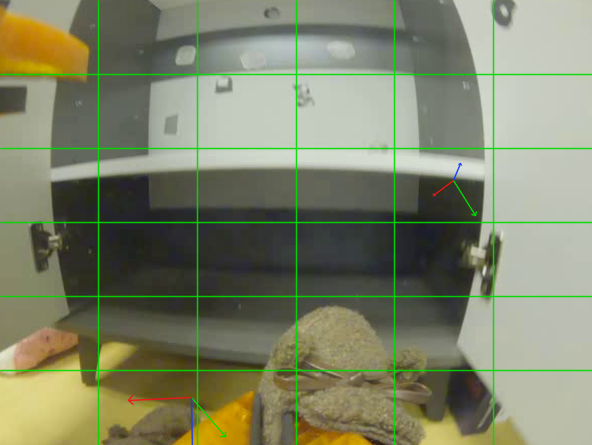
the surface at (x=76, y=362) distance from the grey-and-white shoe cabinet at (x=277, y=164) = 436 millimeters.
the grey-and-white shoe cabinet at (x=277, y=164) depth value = 266 millimeters.
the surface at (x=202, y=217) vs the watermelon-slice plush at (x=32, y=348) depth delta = 238 millimeters.
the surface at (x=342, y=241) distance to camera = 527 millimeters.
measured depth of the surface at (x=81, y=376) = 313 millimeters.
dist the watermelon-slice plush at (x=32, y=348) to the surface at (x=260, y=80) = 613 millimeters.
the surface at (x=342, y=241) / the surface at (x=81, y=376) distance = 459 millimeters.
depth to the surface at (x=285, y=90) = 532 millimeters.
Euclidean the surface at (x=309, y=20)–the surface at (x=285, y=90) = 181 millimeters.
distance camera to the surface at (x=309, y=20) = 506 millimeters.
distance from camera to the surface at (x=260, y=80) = 532 millimeters.
